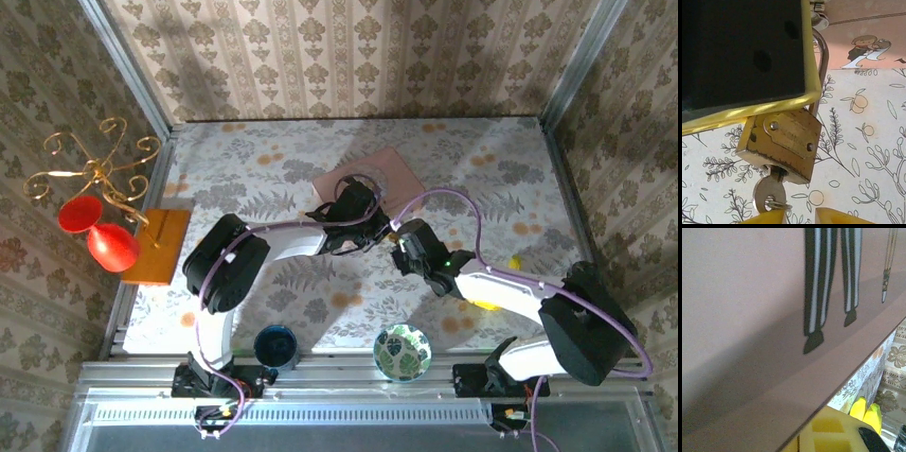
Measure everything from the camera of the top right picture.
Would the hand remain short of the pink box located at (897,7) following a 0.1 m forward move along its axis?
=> no
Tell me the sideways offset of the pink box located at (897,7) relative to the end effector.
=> 4.8 cm to the right or so.
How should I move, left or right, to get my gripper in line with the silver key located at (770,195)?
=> Left, that's it.
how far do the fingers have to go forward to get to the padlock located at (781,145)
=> 0.9 cm along the approach axis.
